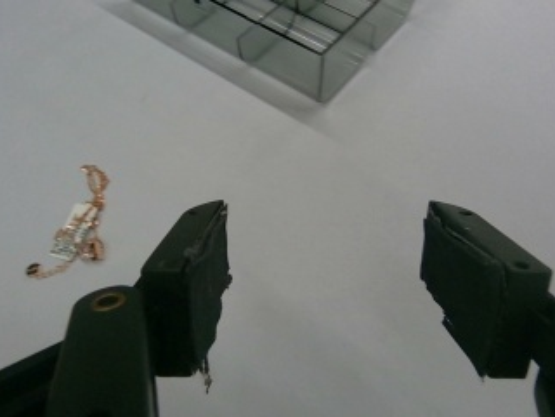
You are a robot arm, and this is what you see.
Operator: Out of point (6, 32) and point (35, 273), which one is the farther away? Return JSON.
Robot: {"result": "point (6, 32)"}
Operator: Out of point (326, 334) and point (410, 70), which one is the farther away? Return JSON.
Robot: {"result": "point (410, 70)"}
Operator: Out of point (528, 117) and point (394, 33), which one is the farther away? Return JSON.
Robot: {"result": "point (394, 33)"}
Operator: Find the real distance, not the image one, between point (394, 33) and point (326, 334). (in mm) Return JSON.
Robot: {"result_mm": 217}
Operator: Could you estimate how far point (77, 56) is from the camera? (in mm) Return JSON.
Robot: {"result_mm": 270}
Operator: How far is point (410, 70) from point (528, 117)? (in mm) Return JSON.
Robot: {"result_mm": 81}
Operator: Estimate the real-world distance between point (35, 273) and point (77, 56). (in mm) Return JSON.
Robot: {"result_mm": 159}
